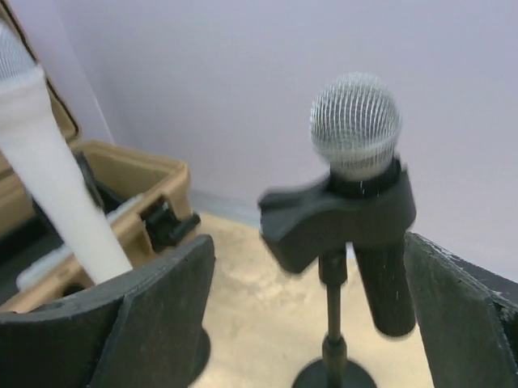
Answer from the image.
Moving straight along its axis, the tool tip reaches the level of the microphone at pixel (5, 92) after 9 centimetres.
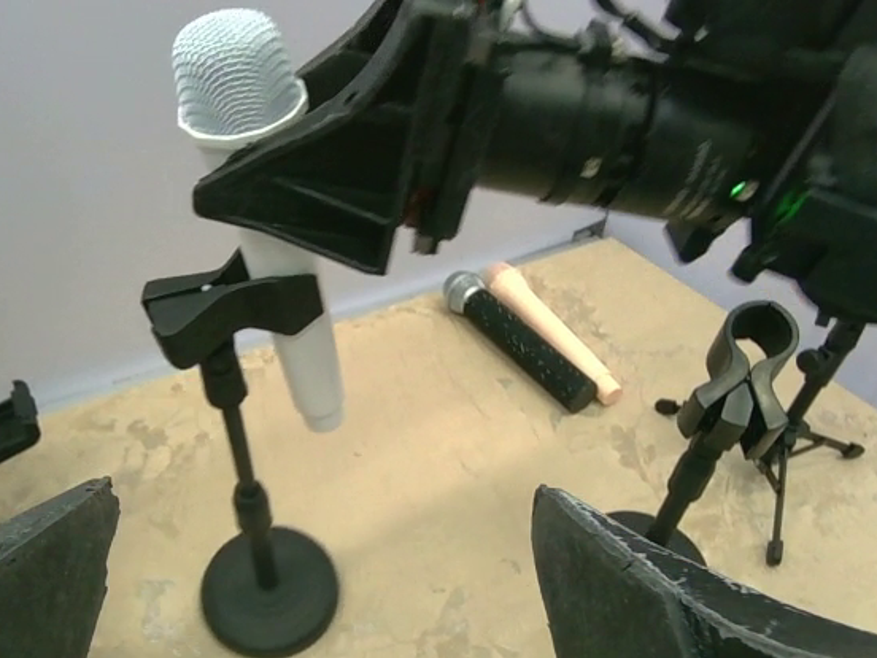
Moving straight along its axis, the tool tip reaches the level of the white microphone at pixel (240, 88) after 16 centimetres.
